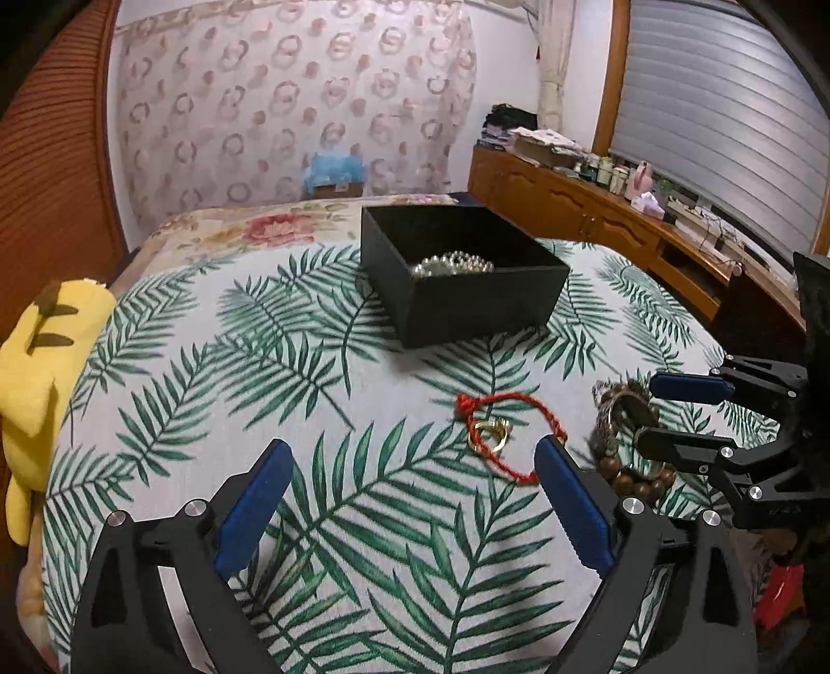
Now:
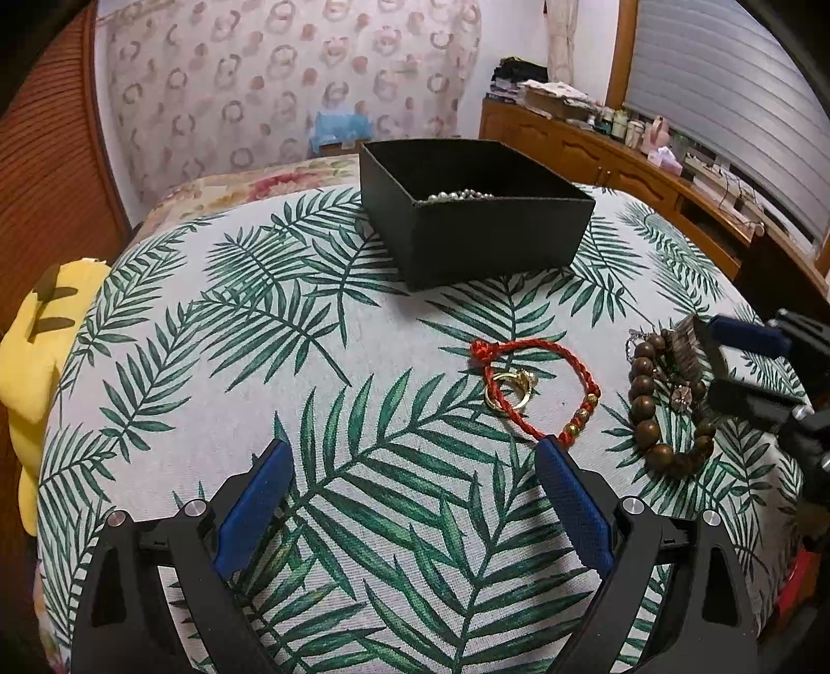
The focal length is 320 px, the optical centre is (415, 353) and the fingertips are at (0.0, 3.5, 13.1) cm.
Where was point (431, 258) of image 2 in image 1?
[425, 322]
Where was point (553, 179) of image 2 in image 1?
[534, 246]
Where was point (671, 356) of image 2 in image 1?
[634, 403]
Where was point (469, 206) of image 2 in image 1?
[459, 278]
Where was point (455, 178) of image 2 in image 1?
[446, 242]
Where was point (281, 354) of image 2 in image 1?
[293, 400]
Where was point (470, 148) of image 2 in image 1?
[460, 214]
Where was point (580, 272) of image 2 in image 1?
[555, 330]
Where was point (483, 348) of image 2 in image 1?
[466, 401]
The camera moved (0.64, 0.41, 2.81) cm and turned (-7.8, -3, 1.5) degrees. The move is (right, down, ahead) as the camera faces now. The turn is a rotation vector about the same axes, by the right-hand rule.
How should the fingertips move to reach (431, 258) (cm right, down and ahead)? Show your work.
Same point in image 1: (425, 322)
Lens distortion: too large to triangulate
Depth by eye ≈ 16.4 cm
Right of the camera ≈ 0.9 cm
Down from the camera ≈ -5.0 cm
From the fingertips = (right, down, depth) - fingertips = (0.9, -5.0, 16.4) - (0.0, 3.5, 13.1) = (0.9, -8.5, 3.3) cm
Between the fingers? no
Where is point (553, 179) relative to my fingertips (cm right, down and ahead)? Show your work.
Same point in image 1: (534, 246)
Lens distortion: too large to triangulate
Depth by eye ≈ 19.3 cm
Right of the camera ≈ 10.1 cm
Down from the camera ≈ -12.7 cm
From the fingertips = (right, down, depth) - fingertips = (10.1, -12.7, 19.3) - (0.0, 3.5, 13.1) = (10.1, -16.2, 6.2) cm
Between the fingers? no
